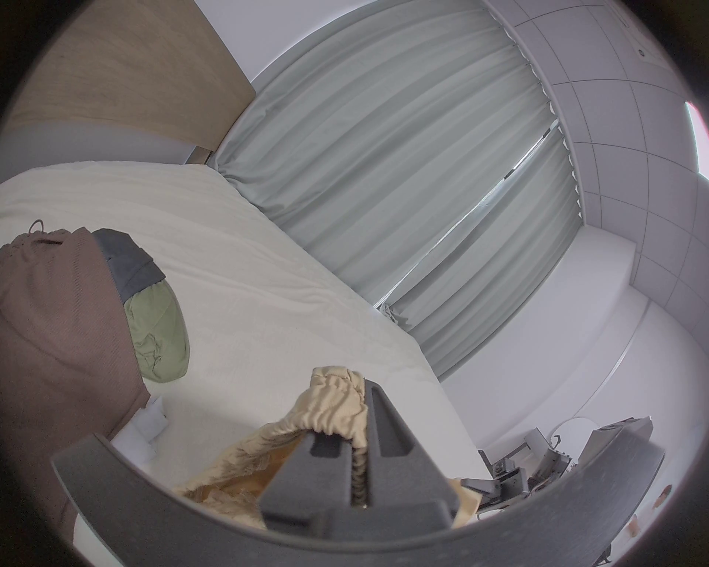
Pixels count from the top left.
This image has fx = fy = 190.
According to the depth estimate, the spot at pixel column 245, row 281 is 46 cm from the camera.
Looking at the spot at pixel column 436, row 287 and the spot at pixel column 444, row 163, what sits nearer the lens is the spot at pixel column 444, row 163.
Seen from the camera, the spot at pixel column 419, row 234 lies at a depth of 121 cm.
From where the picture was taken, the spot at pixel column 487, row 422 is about 142 cm away.
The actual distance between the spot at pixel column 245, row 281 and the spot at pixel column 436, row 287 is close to 129 cm.
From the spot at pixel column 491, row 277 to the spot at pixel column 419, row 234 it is 86 cm.
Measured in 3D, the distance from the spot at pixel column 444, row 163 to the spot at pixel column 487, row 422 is 234 cm.
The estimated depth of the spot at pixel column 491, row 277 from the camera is 146 cm.
